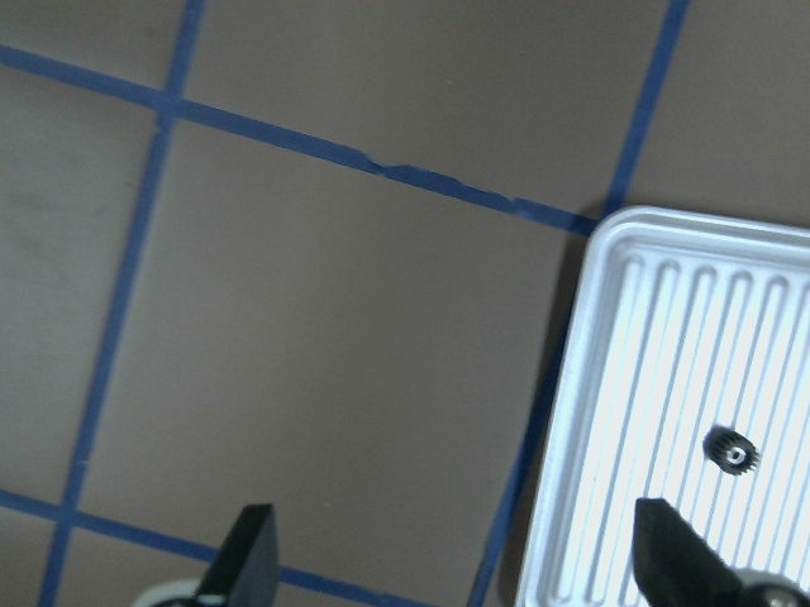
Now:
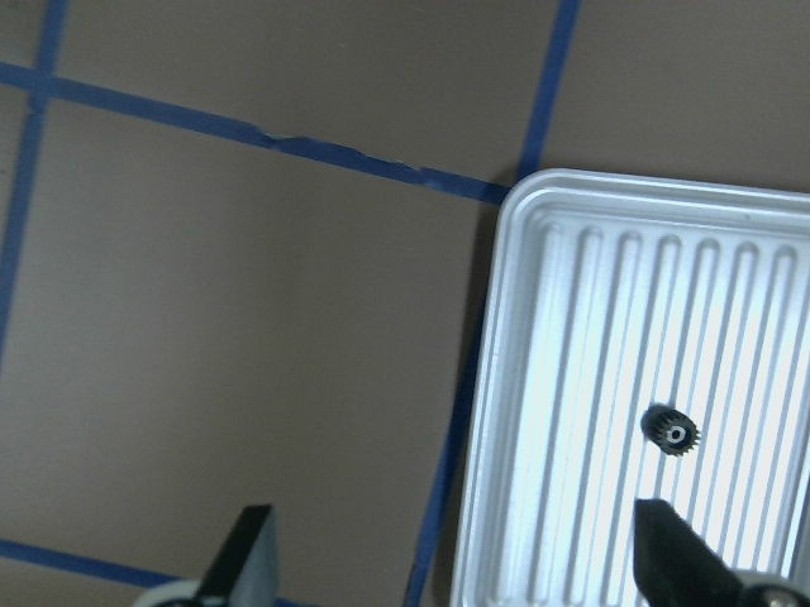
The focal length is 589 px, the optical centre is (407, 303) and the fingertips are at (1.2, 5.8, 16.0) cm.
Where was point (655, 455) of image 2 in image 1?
[714, 473]
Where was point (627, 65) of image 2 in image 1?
[711, 111]
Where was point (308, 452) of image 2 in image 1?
[388, 451]
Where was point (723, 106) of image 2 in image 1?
[798, 154]
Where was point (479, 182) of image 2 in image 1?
[567, 214]
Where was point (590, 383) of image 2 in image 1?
[658, 403]
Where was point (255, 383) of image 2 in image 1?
[344, 386]
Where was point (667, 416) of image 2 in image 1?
[728, 438]
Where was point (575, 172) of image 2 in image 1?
[658, 210]
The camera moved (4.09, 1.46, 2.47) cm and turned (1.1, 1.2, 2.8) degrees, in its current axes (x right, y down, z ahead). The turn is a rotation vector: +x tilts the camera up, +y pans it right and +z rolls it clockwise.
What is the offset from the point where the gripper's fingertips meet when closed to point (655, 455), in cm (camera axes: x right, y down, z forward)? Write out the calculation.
Same point in image 1: (714, 473)
Lens distortion: small
With the camera's turn undone = (714, 473) rotated by (-1.1, -1.2, -2.8) degrees = (708, 469)
Disparity in x = 708 − 655 = 53 px
Pixels from centre = 708 − 407 = 301 px
Depth = (focal length × move right − pixels from centre × move ahead) / disparity = (589 × 4.09 − 301 × 2.47) / 53 = (2409.01 − 743.47) / 53 = 1665.54 / 53 = 31.4 cm
Right of the camera = (x − centre x) × depth / focal length = (655 − 407) × 31.4 / 589 = 13.2 cm
Down from the camera = (y − centre y) × depth / focal length = (455 − 303) × 31.4 / 589 = 8.1 cm
Offset = (right, down, depth) − fingertips = (13.2, 8.1, 31.4) − (1.2, 5.8, 16.0) = (12.0, 2.3, 15.4) cm
Between the fingers? no
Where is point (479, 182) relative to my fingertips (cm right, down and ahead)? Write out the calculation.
Same point in image 1: (567, 214)
Lens distortion: small
With the camera's turn undone = (567, 214) rotated by (-1.1, -1.2, -2.8) degrees = (549, 219)
Disparity in x = 549 − 479 = 70 px
Pixels from centre = 549 − 407 = 142 px
Depth = (focal length × move right − pixels from centre × move ahead) / disparity = (589 × 4.09 − 142 × 2.47) / 70 = (2409.01 − 350.74) / 70 = 2058.27 / 70 = 29.4 cm
Right of the camera = (x − centre x) × depth / focal length = (479 − 407) × 29.4 / 589 = 3.6 cm
Down from the camera = (y − centre y) × depth / focal length = (182 − 303) × 29.4 / 589 = -6.0 cm
Offset = (right, down, depth) − fingertips = (3.6, -6.0, 29.4) − (1.2, 5.8, 16.0) = (2.4, -11.8, 13.4) cm
Between the fingers? no
